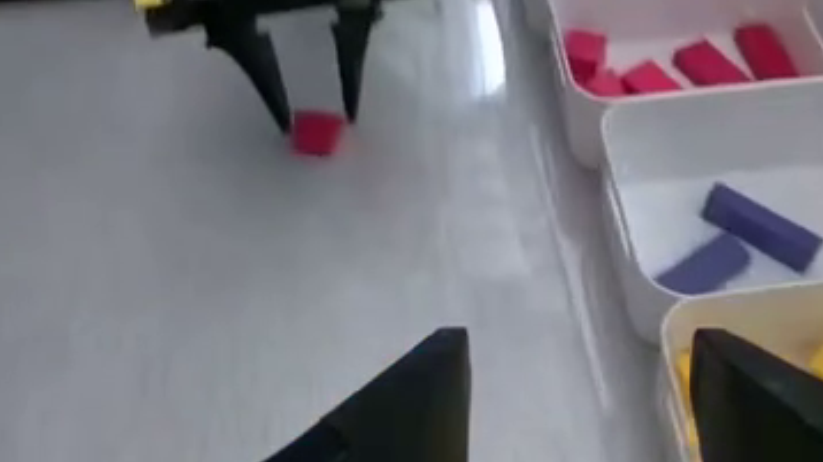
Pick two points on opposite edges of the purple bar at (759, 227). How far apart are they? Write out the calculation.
Physical size: about 7.7 cm
Edges: (705, 198), (815, 257)
Apparent size = sqrt((815 - 705)^2 + (257 - 198)^2) = 125 px
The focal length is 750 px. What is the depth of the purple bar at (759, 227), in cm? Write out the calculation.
Depth = focal length * physical size / apparent size = 750 * 7.7 / 125 = 46.2 cm
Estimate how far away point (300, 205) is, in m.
0.520
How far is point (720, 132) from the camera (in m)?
0.482
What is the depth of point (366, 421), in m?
0.073
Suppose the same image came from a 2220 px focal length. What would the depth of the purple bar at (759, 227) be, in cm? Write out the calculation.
Depth = focal length * physical size / apparent size = 2220 * 7.7 / 125 = 136.8 cm
